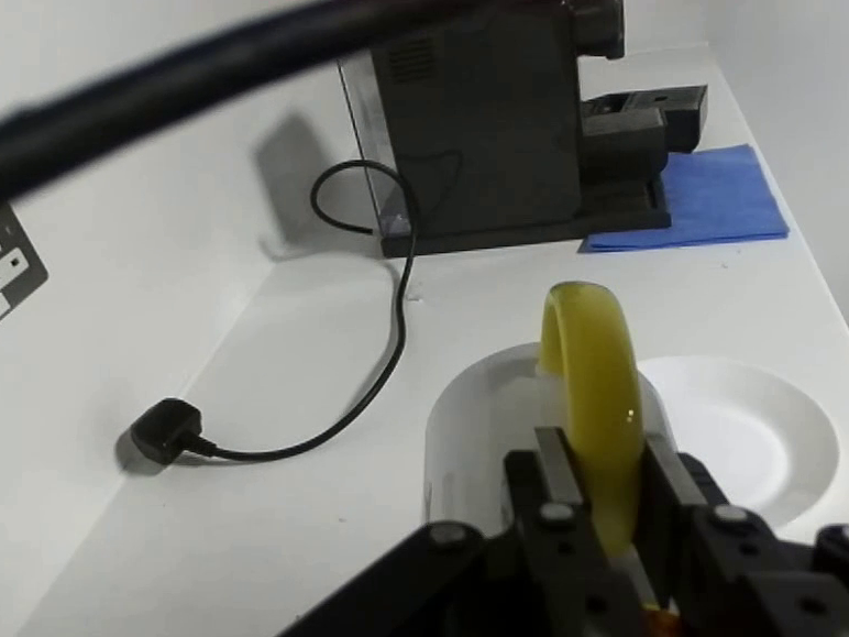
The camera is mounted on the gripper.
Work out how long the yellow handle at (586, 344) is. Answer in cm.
5.6 cm
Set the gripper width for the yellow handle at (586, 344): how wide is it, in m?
0.015 m
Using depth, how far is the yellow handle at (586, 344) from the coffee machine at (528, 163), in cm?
65.5 cm
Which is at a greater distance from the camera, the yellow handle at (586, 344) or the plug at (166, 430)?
the plug
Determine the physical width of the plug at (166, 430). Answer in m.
0.053 m
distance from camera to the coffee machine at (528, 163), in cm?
77.1 cm
